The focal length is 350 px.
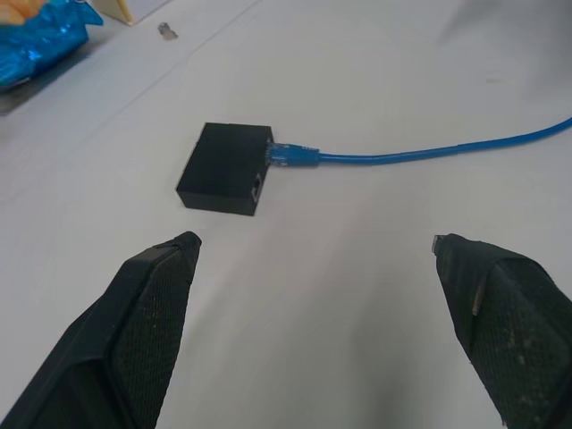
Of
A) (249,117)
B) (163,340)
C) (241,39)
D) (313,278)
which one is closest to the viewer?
(163,340)

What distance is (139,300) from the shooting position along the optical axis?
0.066 meters

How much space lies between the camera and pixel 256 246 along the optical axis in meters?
0.192

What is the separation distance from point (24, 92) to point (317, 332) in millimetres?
336

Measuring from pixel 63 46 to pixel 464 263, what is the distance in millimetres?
368

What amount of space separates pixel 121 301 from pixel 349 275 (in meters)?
0.123

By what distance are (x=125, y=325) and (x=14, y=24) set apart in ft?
1.104

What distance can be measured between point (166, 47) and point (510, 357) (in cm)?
34.7

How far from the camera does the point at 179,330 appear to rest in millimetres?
86

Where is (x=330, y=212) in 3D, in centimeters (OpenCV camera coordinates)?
(2.5, -0.2, 19.7)

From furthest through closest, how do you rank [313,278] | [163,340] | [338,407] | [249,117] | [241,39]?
[241,39] → [249,117] → [313,278] → [338,407] → [163,340]

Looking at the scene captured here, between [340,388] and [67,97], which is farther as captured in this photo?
[67,97]

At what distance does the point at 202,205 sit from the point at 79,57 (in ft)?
0.792

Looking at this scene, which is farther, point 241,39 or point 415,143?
point 241,39

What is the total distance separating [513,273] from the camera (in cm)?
6.9

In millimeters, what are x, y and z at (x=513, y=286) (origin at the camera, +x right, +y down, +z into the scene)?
(44, 14, 67)

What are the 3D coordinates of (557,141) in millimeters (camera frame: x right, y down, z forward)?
(156, -43, 200)

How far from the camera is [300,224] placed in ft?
0.642

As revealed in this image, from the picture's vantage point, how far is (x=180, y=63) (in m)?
0.303

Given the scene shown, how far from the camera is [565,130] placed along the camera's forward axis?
0.204 metres

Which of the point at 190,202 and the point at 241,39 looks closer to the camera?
the point at 190,202

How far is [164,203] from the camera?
0.218 meters

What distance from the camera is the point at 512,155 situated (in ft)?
0.653
